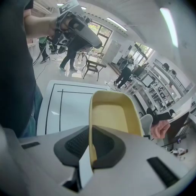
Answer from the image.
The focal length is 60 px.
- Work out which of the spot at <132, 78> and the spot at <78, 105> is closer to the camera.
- the spot at <78, 105>
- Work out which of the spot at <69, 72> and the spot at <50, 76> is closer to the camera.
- the spot at <50, 76>
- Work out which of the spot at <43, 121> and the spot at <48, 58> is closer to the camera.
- the spot at <43, 121>
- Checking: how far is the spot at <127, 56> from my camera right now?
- 4.29 m
